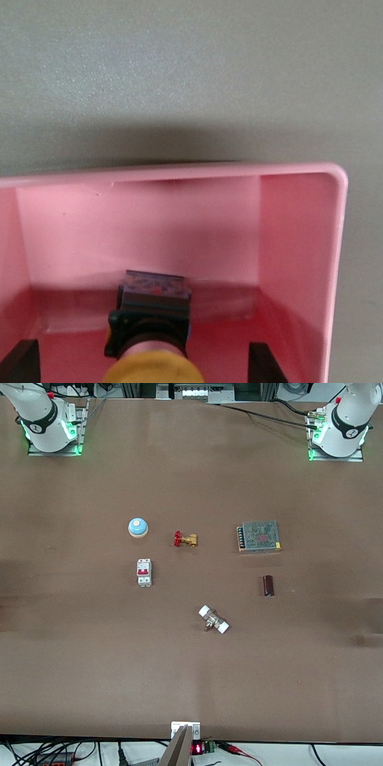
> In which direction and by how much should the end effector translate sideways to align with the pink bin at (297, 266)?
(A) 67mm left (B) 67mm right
B
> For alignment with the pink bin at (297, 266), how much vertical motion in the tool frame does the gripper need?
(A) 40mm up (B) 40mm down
A
